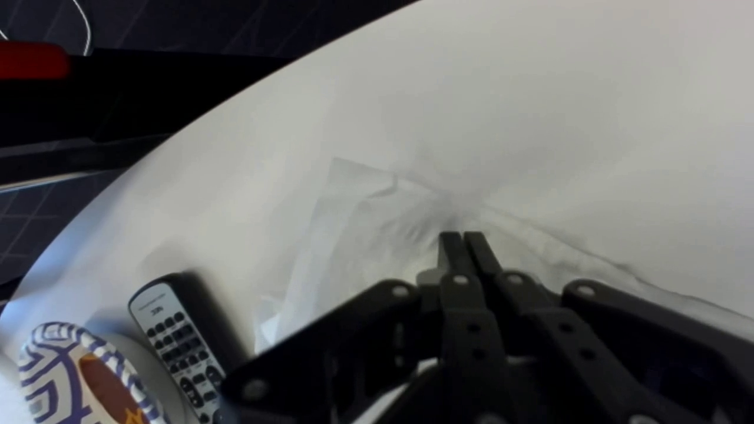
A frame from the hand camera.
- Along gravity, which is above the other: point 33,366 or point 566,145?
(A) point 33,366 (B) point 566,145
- A
